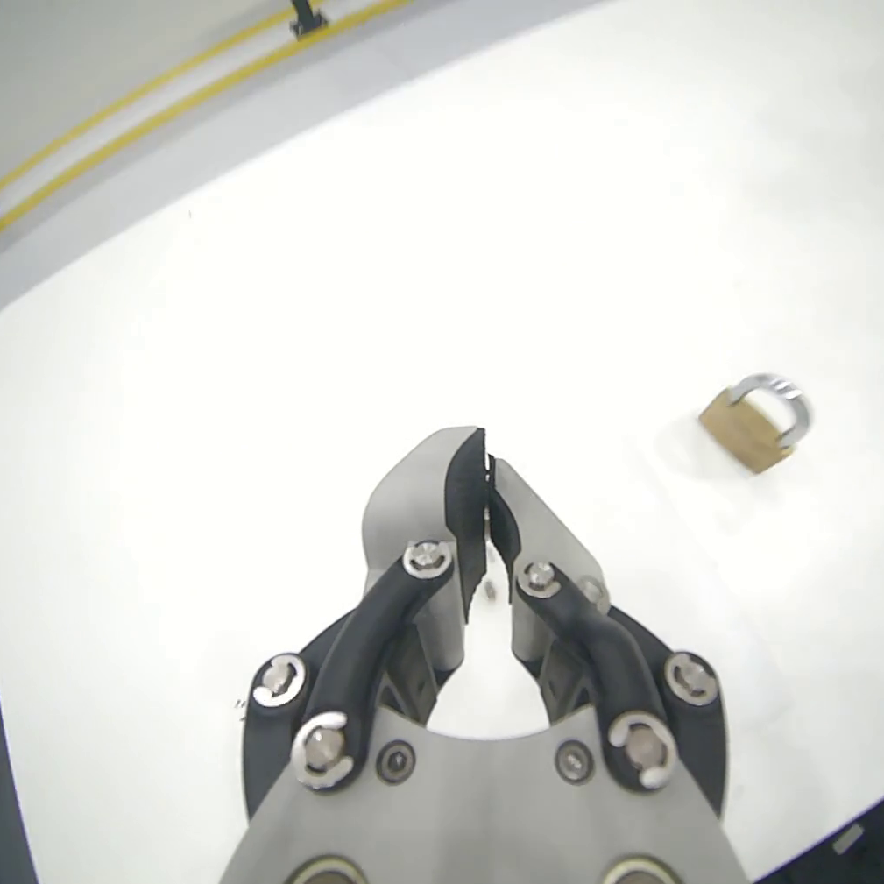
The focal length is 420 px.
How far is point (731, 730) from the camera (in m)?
0.192
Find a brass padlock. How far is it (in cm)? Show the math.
Location: (738, 425)
Edge pixels: (730, 389), (794, 448)
Apparent size = sqrt((794 - 730)**2 + (448 - 389)**2) = 87 px
Physical size ~ 4.0 cm
Distance from the camera = focal length * physical size / apparent size = 420 * 4.0 / 87 = 19.3 cm
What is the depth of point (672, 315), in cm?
26.0
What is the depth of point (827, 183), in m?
0.279
